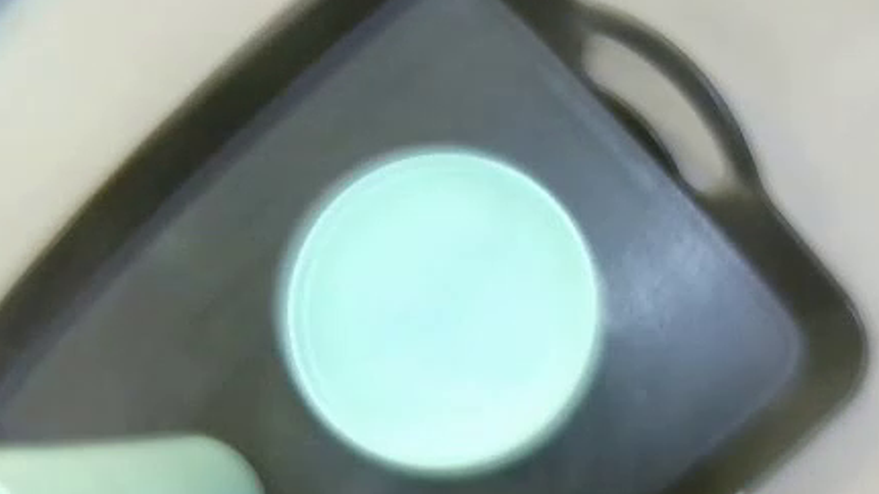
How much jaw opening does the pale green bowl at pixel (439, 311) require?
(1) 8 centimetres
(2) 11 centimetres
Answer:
(2) 11 centimetres
